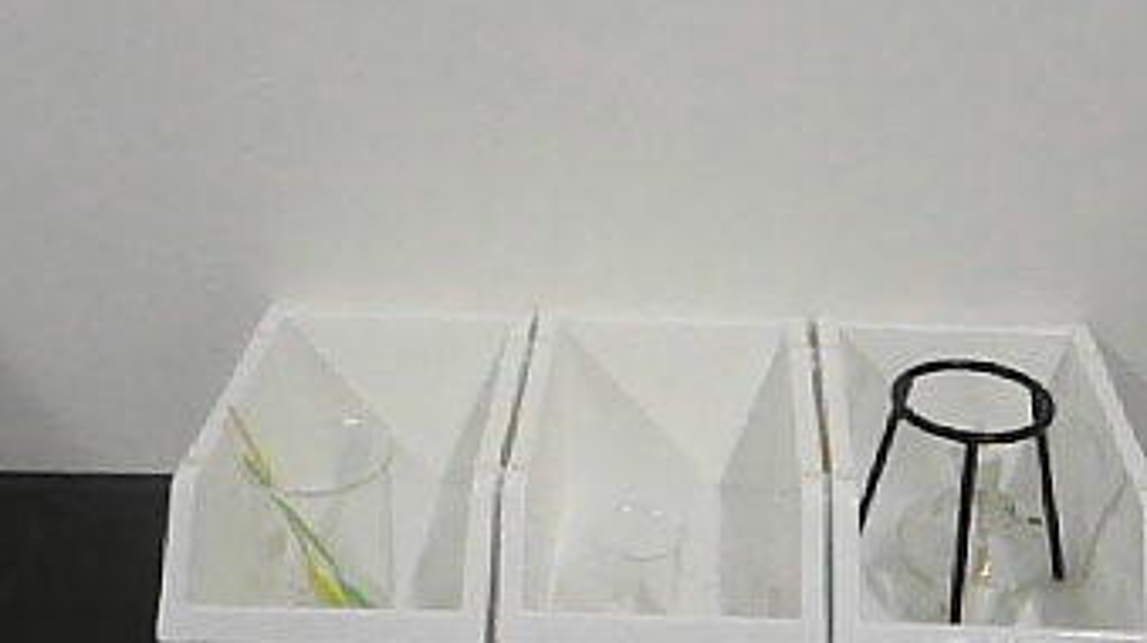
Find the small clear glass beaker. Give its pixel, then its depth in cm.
(637, 546), 92.6 cm
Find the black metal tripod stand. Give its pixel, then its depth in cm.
(1043, 397), 93.9 cm
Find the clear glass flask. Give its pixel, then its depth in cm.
(999, 580), 89.0 cm
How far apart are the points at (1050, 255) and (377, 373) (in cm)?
38.9
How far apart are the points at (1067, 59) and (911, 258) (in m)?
0.138
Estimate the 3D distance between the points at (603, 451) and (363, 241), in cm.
18.7
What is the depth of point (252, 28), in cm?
89.4
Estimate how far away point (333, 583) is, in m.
0.881
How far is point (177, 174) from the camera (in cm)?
93.3
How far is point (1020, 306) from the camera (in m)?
0.939
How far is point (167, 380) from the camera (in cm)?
98.7
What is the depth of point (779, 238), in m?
0.937
